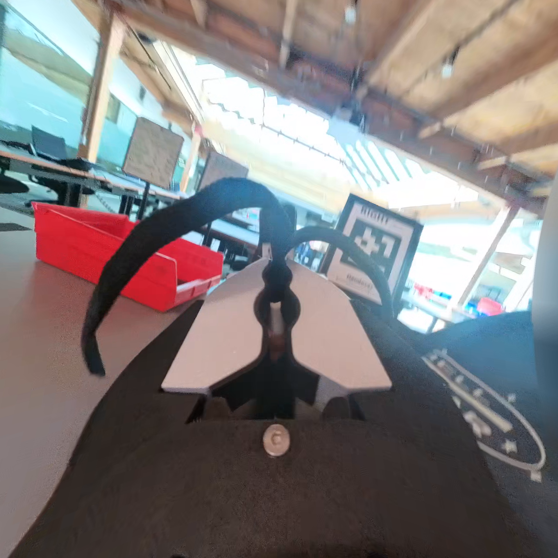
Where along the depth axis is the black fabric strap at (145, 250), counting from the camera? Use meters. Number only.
0.084
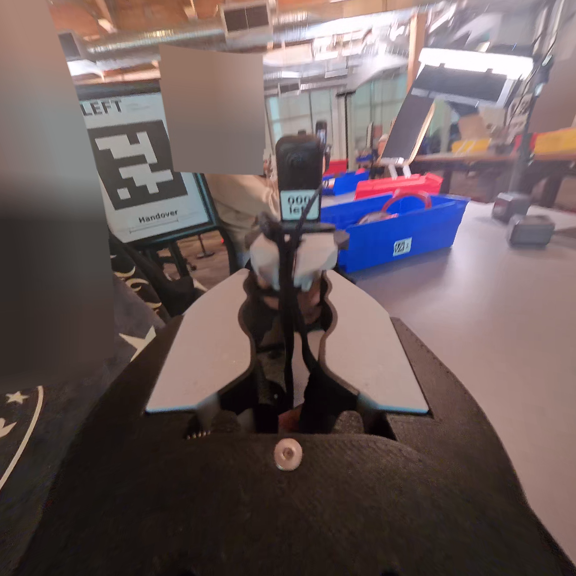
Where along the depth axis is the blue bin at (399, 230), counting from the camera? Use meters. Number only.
0.485
